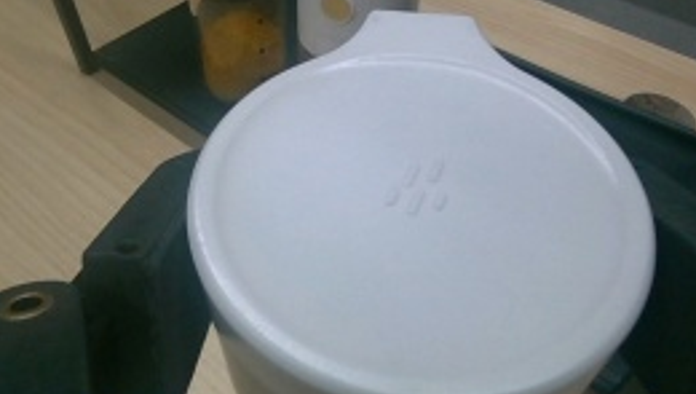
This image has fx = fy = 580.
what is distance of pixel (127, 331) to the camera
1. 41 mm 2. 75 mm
2
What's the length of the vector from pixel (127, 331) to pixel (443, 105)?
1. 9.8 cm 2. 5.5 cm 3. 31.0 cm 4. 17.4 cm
2
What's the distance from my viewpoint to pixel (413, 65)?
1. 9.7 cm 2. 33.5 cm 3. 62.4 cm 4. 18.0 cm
1
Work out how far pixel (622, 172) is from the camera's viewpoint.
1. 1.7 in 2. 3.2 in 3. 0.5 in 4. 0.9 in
2
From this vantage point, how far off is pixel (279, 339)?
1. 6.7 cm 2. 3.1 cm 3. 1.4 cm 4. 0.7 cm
1
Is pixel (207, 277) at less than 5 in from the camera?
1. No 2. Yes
2
